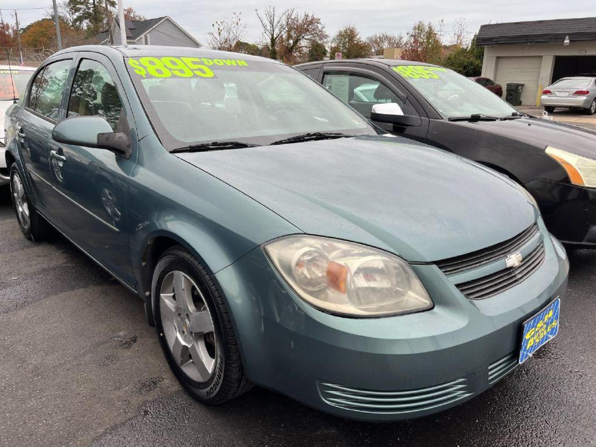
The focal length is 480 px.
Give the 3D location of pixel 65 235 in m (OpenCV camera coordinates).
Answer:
(-1.62, 0.08, 3.33)

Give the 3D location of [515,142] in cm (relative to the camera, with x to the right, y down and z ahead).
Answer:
(161, -60, 355)

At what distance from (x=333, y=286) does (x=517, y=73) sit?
28855 mm

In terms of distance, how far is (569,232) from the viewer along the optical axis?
10.7 feet

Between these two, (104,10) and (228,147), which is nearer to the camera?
(228,147)

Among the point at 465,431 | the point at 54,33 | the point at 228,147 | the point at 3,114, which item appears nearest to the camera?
the point at 465,431

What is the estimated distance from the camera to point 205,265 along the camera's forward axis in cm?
181

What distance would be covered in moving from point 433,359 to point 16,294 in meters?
2.96

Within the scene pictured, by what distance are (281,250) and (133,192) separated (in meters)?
0.95

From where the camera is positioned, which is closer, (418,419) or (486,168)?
(418,419)

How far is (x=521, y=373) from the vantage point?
235 centimetres

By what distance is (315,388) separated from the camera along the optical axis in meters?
1.61

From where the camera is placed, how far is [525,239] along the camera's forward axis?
2018mm

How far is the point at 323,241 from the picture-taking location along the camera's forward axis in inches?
64.3

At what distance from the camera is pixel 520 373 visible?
2350mm

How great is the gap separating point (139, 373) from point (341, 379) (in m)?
1.27

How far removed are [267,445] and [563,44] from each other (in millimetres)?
28203

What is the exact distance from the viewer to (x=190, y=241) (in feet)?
6.10

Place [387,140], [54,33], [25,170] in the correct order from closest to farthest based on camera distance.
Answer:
[387,140], [25,170], [54,33]

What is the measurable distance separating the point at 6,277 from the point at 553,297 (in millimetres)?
3601

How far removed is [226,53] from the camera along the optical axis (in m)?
3.20

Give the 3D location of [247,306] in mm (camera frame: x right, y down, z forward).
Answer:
(-179, 294, 1692)

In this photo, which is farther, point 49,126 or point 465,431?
point 49,126
